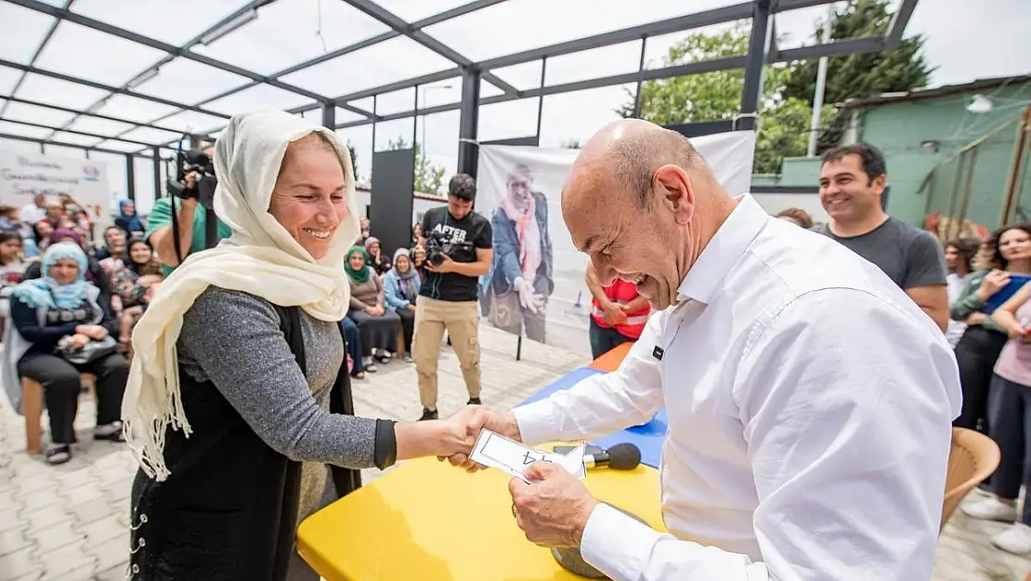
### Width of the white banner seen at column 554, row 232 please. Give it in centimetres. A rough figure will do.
205 cm

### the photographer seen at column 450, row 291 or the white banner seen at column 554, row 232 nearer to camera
the photographer

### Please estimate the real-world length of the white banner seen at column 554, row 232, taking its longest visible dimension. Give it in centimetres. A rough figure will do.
288 cm

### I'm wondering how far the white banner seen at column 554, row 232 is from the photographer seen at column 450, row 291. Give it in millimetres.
1577 mm

